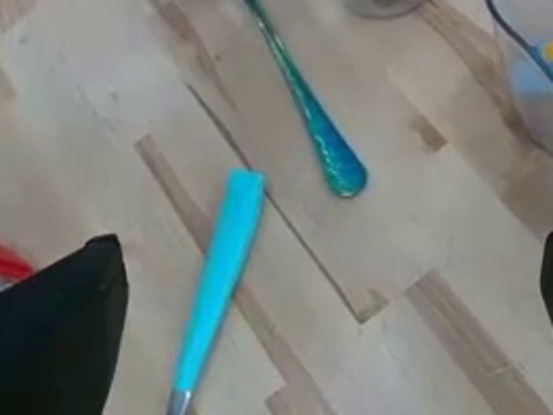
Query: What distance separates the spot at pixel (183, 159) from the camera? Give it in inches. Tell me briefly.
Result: Roughly 14.7in from the viewpoint.
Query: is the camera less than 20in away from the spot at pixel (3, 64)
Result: Yep.
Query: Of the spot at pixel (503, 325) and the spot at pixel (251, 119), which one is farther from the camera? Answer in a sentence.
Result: That's the spot at pixel (251, 119).
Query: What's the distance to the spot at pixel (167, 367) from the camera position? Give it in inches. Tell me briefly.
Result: 13.6in, roughly.
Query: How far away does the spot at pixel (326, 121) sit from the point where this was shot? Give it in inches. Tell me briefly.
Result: Around 13.9in.
